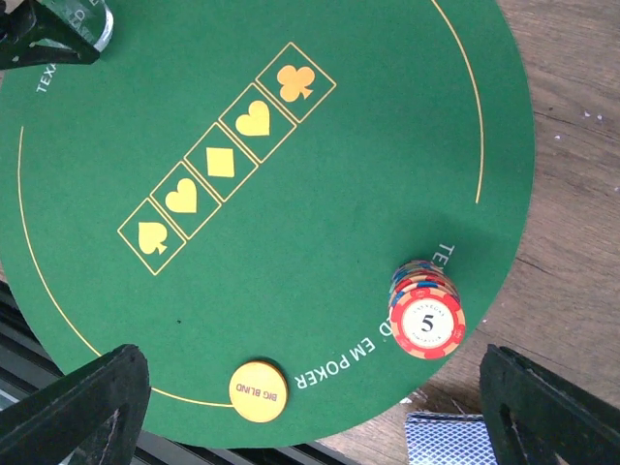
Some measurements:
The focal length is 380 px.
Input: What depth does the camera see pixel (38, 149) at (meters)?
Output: 0.357 m
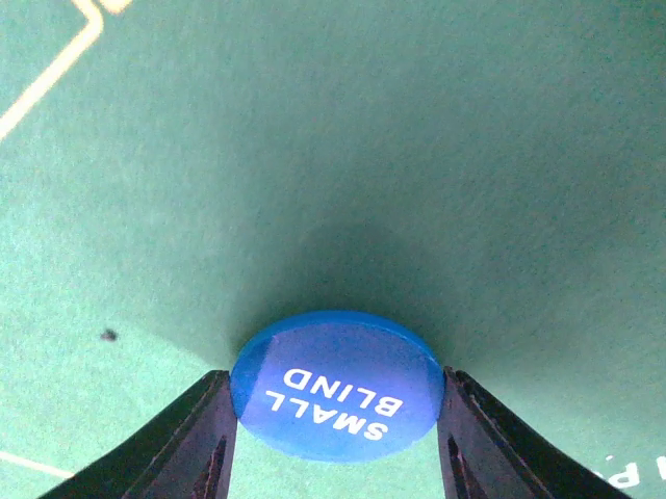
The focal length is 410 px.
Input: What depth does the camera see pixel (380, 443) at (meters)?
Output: 0.097 m
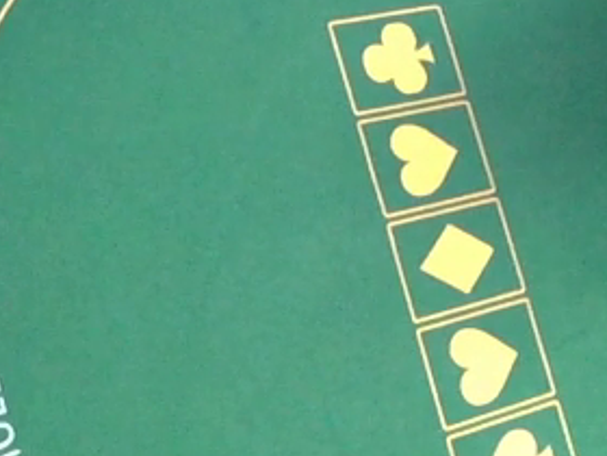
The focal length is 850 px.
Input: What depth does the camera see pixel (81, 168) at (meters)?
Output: 0.325 m
